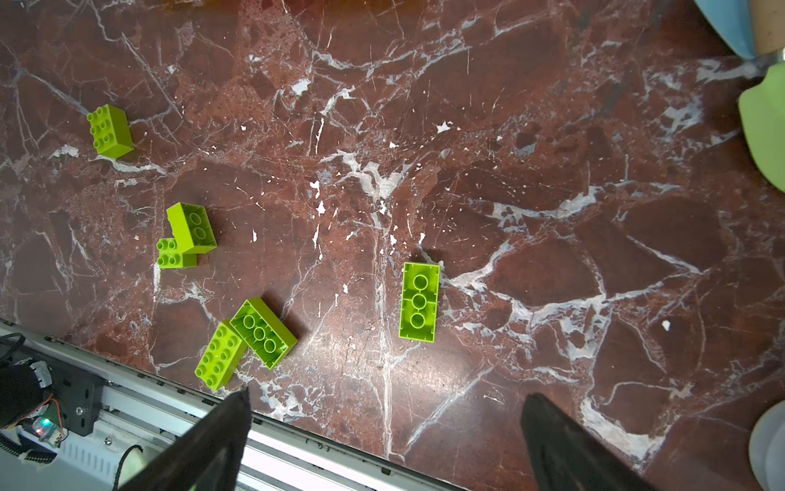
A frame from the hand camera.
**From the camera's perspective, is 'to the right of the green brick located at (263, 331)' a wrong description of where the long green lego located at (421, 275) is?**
No

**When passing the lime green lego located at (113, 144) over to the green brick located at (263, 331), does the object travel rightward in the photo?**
Yes

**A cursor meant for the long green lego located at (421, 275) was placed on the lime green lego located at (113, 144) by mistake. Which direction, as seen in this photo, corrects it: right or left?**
Right

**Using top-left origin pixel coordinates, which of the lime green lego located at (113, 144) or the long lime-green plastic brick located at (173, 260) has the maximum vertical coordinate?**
The long lime-green plastic brick

